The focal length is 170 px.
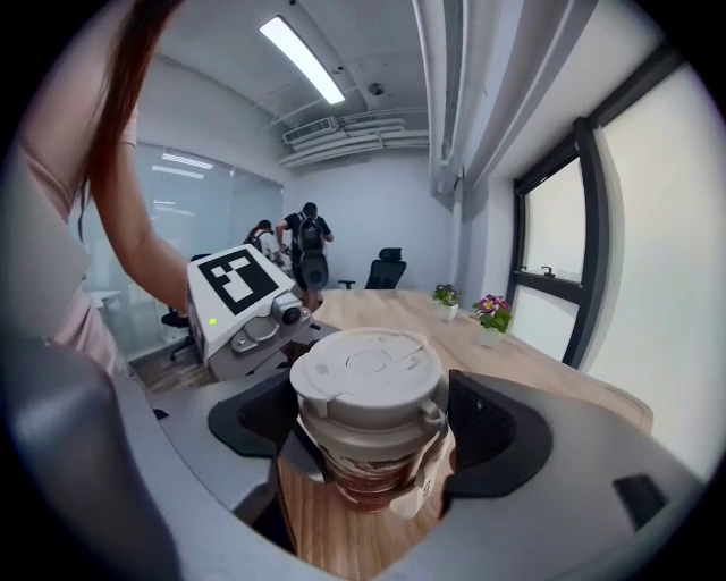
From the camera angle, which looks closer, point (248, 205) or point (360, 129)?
point (360, 129)

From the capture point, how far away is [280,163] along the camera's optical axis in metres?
2.606

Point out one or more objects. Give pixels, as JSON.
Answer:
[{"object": "pale tag", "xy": [429, 482]}]

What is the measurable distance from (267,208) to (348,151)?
1752 millimetres

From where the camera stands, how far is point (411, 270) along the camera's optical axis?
2666mm

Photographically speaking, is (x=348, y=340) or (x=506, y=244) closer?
(x=348, y=340)

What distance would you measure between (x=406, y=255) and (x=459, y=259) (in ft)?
2.748

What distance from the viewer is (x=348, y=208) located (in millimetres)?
2795

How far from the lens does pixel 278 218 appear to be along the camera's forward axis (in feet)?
9.913

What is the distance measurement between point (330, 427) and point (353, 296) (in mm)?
997

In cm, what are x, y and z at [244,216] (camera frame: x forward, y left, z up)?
(229.1, 204.5, 117.2)

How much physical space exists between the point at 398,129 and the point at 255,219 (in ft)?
8.806

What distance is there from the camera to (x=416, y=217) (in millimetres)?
2503

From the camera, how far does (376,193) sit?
2618 mm

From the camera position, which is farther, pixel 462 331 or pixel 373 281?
pixel 373 281

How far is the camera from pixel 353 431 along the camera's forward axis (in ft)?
0.202

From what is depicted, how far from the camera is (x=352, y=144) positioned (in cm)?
222.8

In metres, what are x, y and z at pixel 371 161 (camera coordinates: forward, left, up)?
(2.542, -0.015, 2.168)
